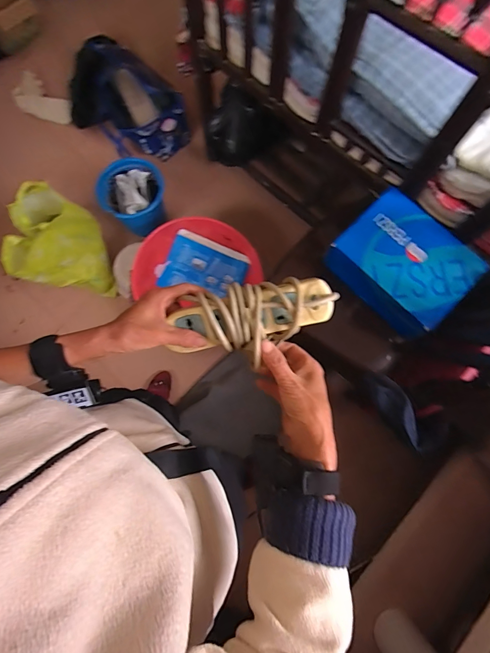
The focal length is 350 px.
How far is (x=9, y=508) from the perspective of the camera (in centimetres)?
18.2

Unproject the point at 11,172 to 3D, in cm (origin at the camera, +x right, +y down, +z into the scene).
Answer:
(-94.8, -62.5, 139.3)

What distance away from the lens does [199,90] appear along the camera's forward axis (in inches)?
45.46

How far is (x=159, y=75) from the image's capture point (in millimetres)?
1162

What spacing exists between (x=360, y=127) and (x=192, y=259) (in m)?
0.68

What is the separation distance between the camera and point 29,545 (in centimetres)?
18.1

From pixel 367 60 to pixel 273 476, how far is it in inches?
34.61

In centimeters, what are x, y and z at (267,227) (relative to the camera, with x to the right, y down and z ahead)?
(8.5, -38.2, 135.3)

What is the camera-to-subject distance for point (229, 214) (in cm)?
138.1

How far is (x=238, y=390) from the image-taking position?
1186mm

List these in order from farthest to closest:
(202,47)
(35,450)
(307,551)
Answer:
(202,47) > (307,551) > (35,450)

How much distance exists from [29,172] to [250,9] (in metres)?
1.05

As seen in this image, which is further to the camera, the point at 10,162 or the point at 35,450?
the point at 10,162

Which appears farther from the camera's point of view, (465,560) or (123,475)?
(465,560)

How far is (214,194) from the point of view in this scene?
1.37 meters

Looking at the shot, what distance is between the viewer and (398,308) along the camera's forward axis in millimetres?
866

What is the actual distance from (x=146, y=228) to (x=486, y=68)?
112.5cm

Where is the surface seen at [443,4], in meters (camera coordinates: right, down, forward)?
(0.316, -0.515, 0.557)

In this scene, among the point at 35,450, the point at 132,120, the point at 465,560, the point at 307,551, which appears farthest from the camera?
the point at 132,120

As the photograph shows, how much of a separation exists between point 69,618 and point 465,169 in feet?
3.29

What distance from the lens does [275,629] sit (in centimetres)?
29.6

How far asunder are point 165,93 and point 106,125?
0.973 ft

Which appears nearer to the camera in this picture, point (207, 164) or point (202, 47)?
point (202, 47)
